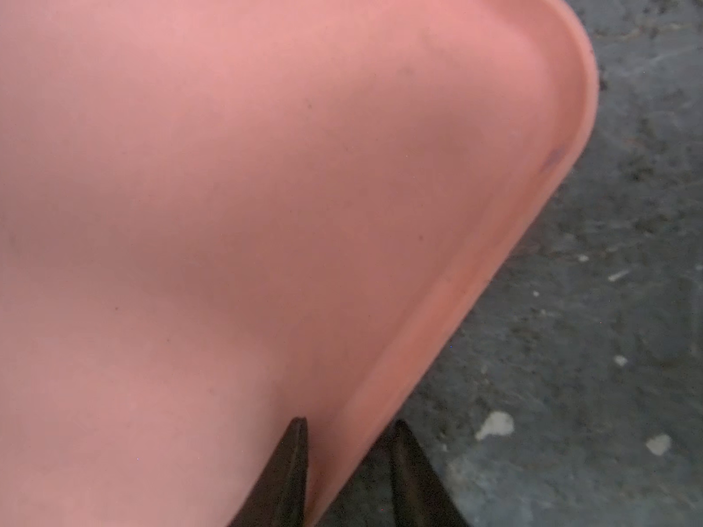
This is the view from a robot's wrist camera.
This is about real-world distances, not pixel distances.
Input: Please give distance of pixel (624, 177) from pixel (520, 376).
Output: 7.1 cm
Input: So how far is pixel (636, 132) from pixel (494, 375)?
Output: 9.0 cm
Input: Check whether the distance from the camera to pixel (636, 132) is below 6.7 cm.
Output: No
Input: What is the Euclidean distance between pixel (56, 177) and pixel (238, 121)?
Output: 6.6 cm
